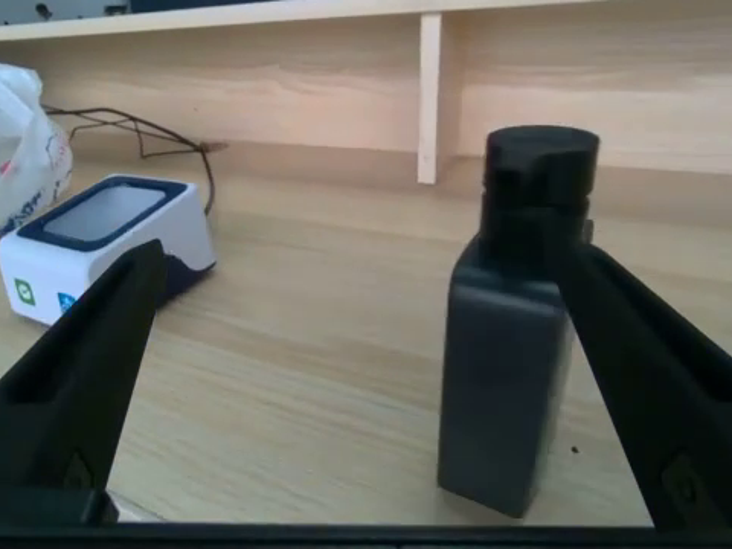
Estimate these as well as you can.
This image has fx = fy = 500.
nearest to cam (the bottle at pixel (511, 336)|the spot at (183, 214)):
bottle at pixel (511, 336)
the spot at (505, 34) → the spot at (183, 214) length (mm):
363
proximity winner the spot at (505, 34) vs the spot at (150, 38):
spot at (505, 34)
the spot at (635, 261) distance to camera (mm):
351
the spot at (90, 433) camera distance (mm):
79
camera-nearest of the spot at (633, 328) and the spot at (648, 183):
spot at (633, 328)
